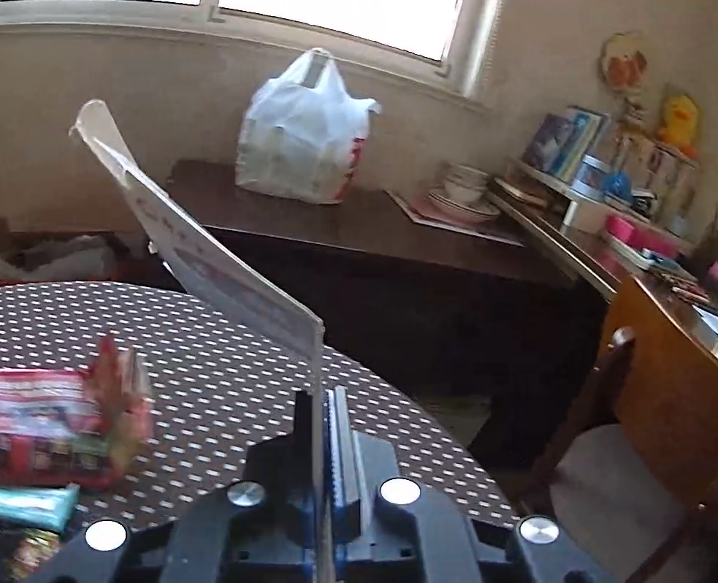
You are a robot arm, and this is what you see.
Looking at point (45, 313) and point (563, 242), the one further back is point (563, 242).
Taking depth into account, point (272, 49) and point (434, 422) are 91.8cm apart.
From the camera's viewpoint, the farther of point (56, 471) and point (521, 442) is point (521, 442).
Point (272, 49) lies at roughly 92.0cm from the camera.
The direct distance between point (56, 471) and point (681, 456) works out to 64.9cm.
In the real scene, point (521, 442) and point (563, 242) are separated by 60.0cm, point to point.
In camera coordinates, point (681, 456) has a depth of 44.3cm.
Point (434, 422) has a depth from the camera of 33.3cm.
